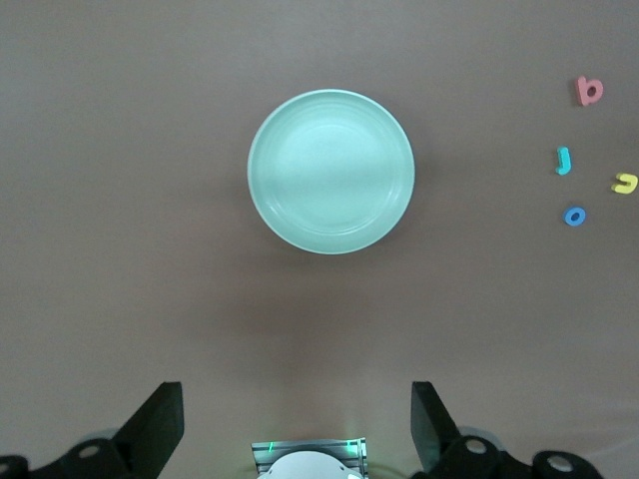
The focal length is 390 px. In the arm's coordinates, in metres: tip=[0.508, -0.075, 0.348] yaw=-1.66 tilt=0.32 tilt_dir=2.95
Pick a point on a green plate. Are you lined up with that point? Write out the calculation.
Green plate: at (331, 164)
Going straight down, the gripper lands at: (322, 184)
Error right in the image: about 0.012 m
Error up in the image: about 0.025 m
Image right, in the arm's axes = (cos(yaw), sin(yaw)) = (cos(-1.66), sin(-1.66)) = (-0.089, -0.996)
Image up, in the arm's axes = (-sin(yaw), cos(yaw)) = (0.996, -0.089)
Move = error right * image right + error up * image up = 0.012 * (-0.089, -0.996) + 0.025 * (0.996, -0.089) = (0.024, -0.014) m
New position = tip + move = (0.508, -0.075) + (0.024, -0.014) = (0.532, -0.089) m
Length of the move = sqrt(0.024^2 + (-0.014)^2) = 0.028 m
Lined up (within 0.02 m)? 0.028 >= 0.02, so no
